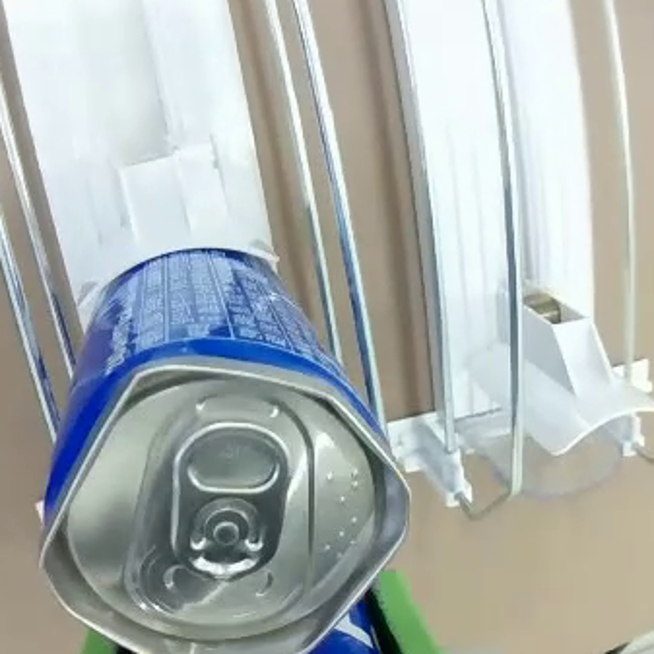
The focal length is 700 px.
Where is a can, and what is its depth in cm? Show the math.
Pixel: (228, 497)
Endpoints: (49, 578), (343, 374)
Span in the image = sqrt((343 - 49)^2 + (578 - 374)^2) = 358 px
Real span: about 5.1 cm
Depth = focal length * real span / span in the image = 700 * 5.1 / 358 = 10.0 cm
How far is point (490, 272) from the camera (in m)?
0.227
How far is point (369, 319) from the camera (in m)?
0.235
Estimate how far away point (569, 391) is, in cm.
19.5
